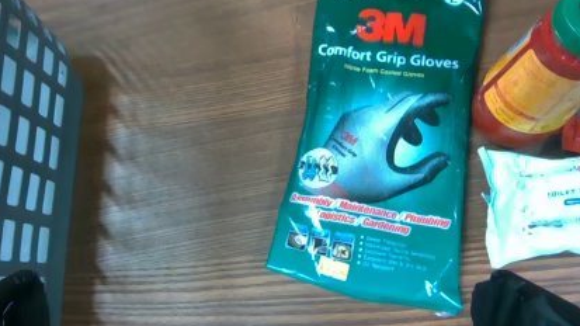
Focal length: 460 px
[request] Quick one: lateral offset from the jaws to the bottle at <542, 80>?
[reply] 15.6 cm right.
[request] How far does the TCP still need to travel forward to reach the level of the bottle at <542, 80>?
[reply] About 17.4 cm.
